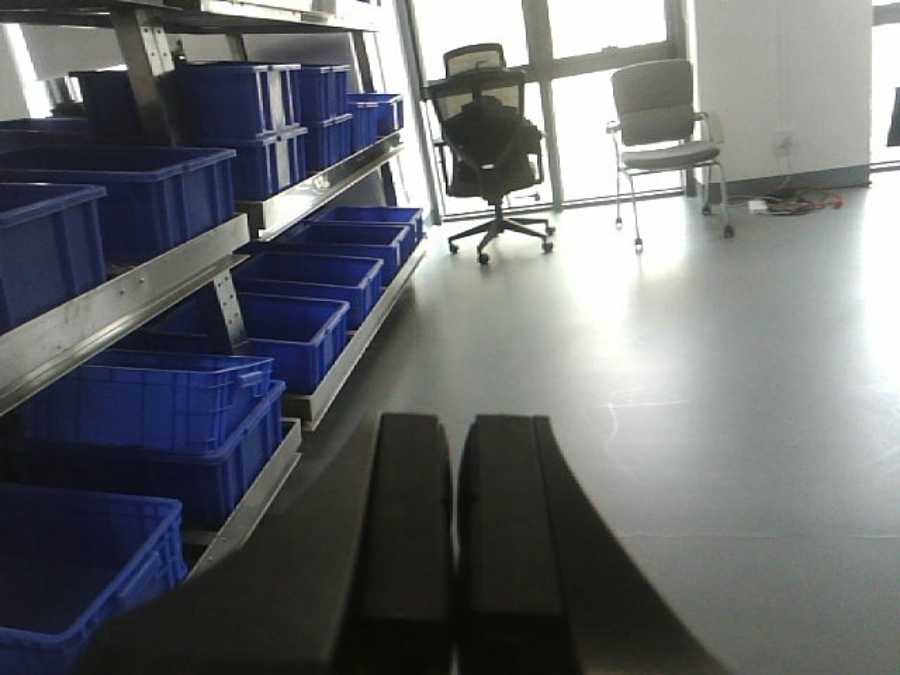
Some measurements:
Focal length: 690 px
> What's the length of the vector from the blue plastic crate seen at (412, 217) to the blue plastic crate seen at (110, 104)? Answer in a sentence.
It's about 1.725 m.
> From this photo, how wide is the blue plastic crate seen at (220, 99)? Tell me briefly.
Best guess: 0.165 m.
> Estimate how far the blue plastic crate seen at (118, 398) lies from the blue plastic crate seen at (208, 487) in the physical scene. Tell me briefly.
0.246 m or so.
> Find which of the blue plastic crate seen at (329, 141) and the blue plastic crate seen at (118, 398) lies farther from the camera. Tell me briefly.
the blue plastic crate seen at (329, 141)
